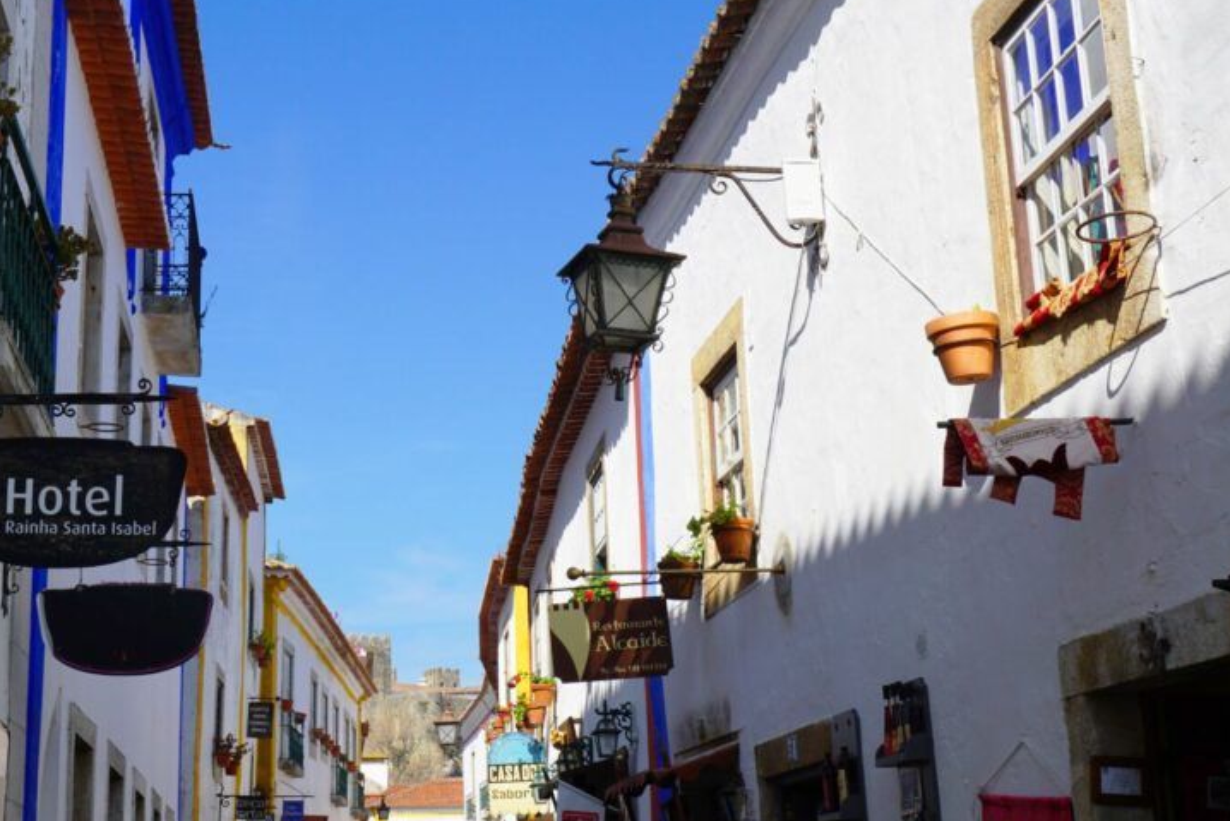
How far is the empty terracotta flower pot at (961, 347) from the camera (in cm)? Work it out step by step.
Opposite edges: (961, 310), (961, 386)
True size ≈ 27.7 cm
Apparent size = 386 - 310 = 76 px
Focal length ≈ 1850 px
Depth = focal length * true size / apparent size = 1850 * 27.7 / 76 = 674.3 cm
